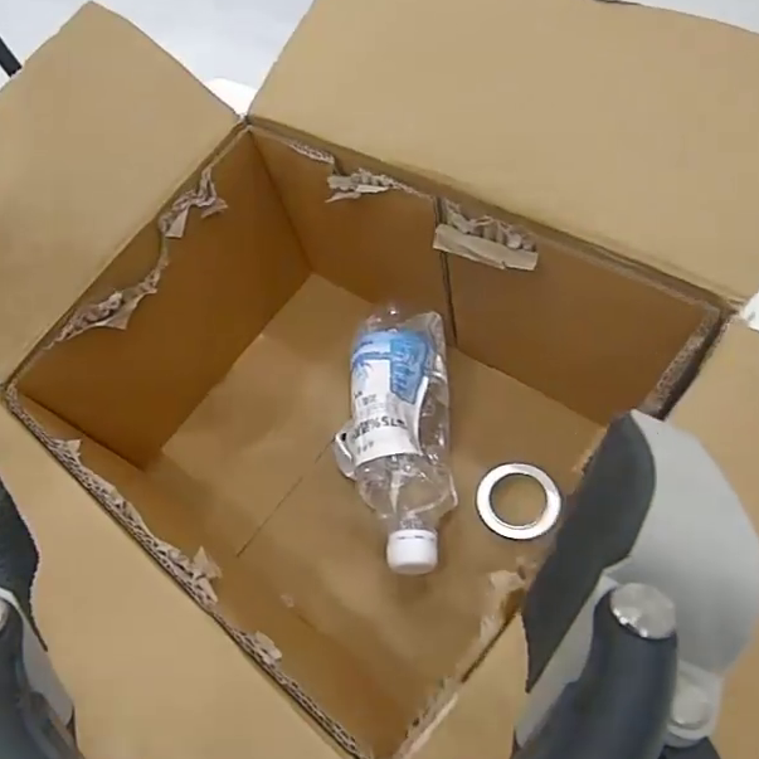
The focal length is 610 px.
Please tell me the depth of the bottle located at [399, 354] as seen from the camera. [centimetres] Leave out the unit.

39.5

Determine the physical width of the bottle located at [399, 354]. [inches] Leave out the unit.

2.6

